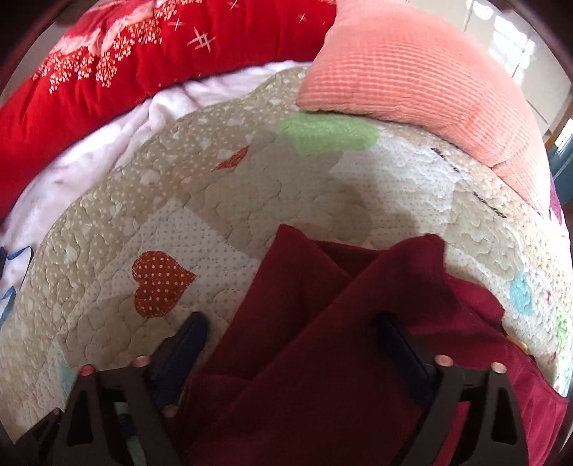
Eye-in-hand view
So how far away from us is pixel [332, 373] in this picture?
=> 84 millimetres.
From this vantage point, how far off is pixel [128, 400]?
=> 43 millimetres.
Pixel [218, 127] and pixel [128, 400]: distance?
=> 213 millimetres.
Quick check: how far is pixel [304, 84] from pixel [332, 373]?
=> 225 millimetres.
